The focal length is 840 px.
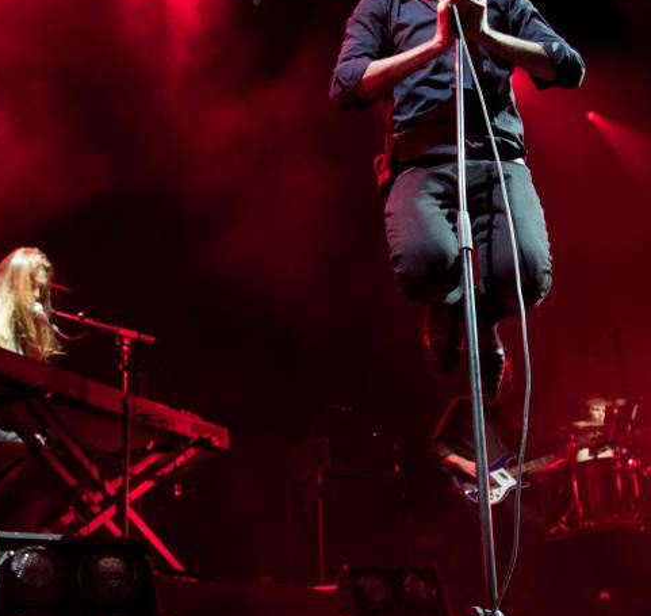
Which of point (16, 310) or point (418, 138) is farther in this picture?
point (16, 310)

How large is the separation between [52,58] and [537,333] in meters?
4.66

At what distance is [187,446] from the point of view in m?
4.22

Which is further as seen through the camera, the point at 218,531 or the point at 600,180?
the point at 600,180

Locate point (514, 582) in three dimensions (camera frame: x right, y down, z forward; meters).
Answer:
(1.01, 1.46, 4.45)

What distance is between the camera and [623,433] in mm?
6267

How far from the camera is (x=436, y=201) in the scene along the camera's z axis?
1.99 metres

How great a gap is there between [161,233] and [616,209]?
167 inches

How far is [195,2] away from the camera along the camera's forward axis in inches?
268

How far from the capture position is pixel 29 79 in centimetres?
591

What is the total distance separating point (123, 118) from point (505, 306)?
4838mm

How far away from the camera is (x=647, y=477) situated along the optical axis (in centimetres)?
638

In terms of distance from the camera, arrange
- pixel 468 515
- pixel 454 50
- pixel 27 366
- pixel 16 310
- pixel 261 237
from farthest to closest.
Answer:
pixel 261 237
pixel 468 515
pixel 16 310
pixel 27 366
pixel 454 50

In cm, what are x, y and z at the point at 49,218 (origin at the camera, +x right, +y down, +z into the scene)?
(-192, -62, 585)

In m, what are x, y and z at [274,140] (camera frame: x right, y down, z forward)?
(-0.43, -1.39, 6.96)

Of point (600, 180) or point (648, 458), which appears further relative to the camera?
point (600, 180)

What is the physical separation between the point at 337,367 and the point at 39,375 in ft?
12.1

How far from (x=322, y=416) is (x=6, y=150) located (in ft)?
9.67

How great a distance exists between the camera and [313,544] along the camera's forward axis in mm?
6061

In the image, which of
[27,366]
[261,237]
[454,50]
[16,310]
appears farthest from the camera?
[261,237]

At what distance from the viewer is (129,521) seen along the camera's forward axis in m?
4.04

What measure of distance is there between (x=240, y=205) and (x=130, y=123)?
1046 millimetres

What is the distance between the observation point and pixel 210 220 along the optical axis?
6.55m
